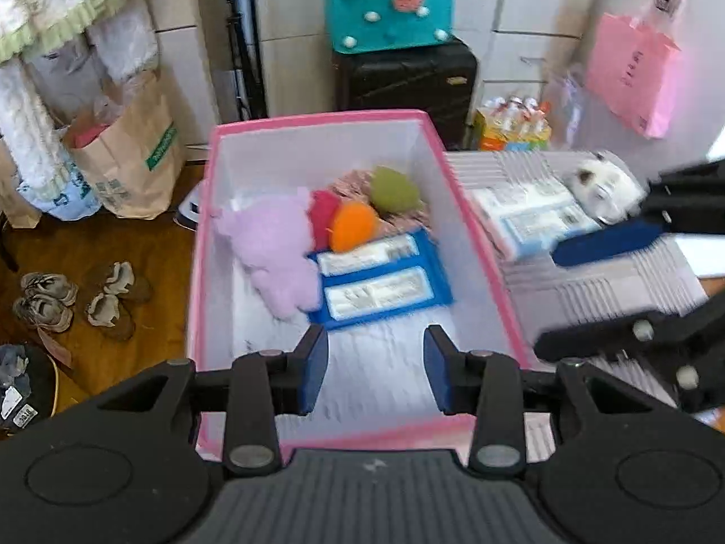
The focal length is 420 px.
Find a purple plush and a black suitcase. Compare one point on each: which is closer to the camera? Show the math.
Purple plush: pixel (274, 244), depth ≈ 34.2 cm
Black suitcase: pixel (407, 78), depth ≈ 95.7 cm
Comparison: 34.2 < 95.7
Closer: purple plush
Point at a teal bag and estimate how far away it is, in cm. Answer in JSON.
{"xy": [390, 5], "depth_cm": 84.2}
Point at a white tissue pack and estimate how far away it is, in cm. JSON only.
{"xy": [530, 216], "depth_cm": 43.8}
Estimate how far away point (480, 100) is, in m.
1.342
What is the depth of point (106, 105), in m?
0.924
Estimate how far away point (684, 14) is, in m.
0.721
